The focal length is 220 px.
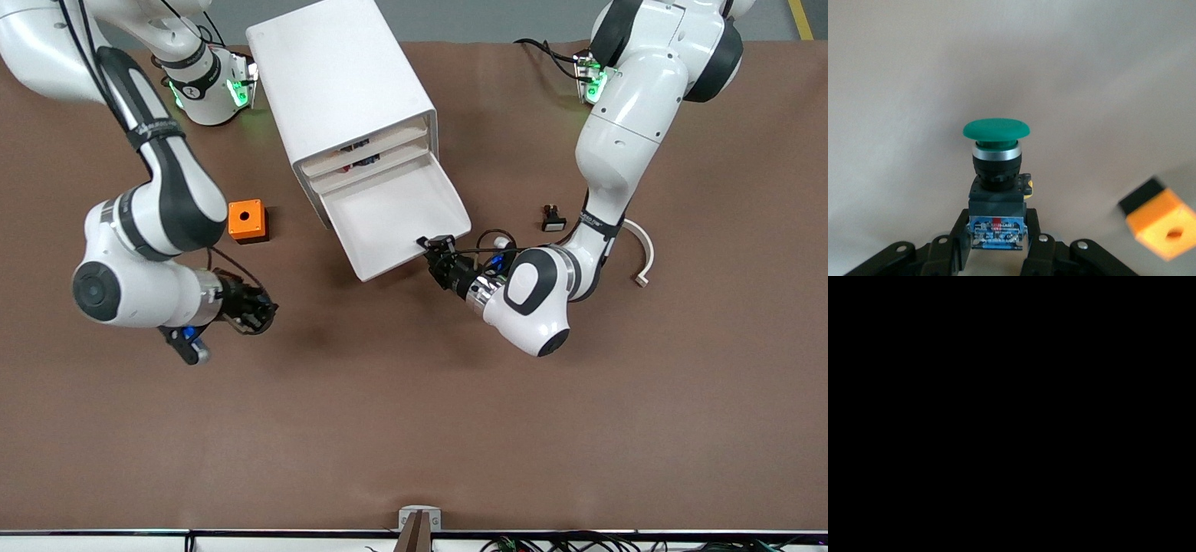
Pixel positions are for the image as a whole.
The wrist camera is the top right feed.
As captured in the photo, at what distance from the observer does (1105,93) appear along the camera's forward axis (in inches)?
10.83

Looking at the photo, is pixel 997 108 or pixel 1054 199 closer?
pixel 997 108

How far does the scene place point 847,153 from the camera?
31.2 cm

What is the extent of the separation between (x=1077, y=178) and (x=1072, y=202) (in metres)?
0.046

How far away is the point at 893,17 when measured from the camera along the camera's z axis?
9.33 inches

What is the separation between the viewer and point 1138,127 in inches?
11.64

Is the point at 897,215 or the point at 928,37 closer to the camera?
the point at 928,37

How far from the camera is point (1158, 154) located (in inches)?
12.42

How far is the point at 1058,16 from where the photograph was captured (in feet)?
0.777

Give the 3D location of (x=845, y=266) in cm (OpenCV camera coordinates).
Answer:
(-32.0, 24.4, 42.2)

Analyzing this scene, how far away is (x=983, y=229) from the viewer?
13.4cm

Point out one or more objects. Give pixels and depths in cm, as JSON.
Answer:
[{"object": "button", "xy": [996, 163], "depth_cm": 12.5}]

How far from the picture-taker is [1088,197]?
35.0cm

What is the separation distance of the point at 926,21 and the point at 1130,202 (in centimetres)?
36.8

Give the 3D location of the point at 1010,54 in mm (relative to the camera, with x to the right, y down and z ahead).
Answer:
(-3, -97, 254)

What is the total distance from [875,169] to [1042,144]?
0.247 meters

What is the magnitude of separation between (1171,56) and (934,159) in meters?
0.328

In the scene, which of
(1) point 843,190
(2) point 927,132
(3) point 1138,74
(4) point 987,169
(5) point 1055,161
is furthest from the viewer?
(1) point 843,190
